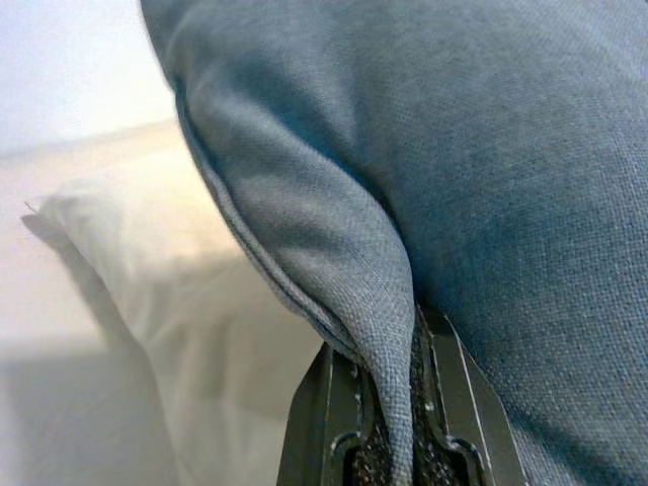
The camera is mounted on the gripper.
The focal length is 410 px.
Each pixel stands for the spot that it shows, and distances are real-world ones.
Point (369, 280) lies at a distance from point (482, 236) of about 1.2 inches.
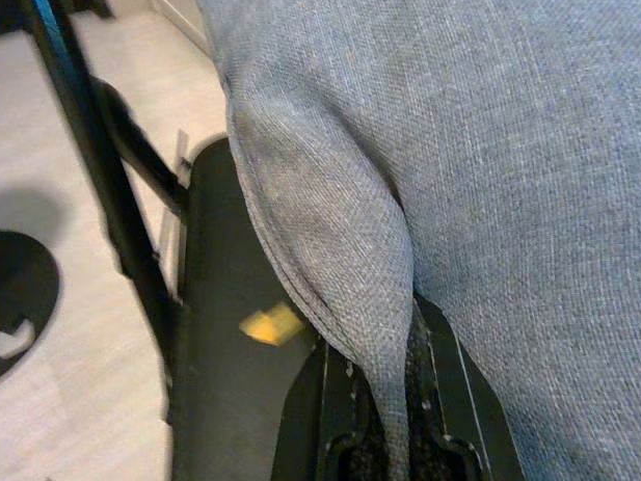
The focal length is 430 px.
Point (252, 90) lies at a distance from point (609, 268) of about 3.8 inches.
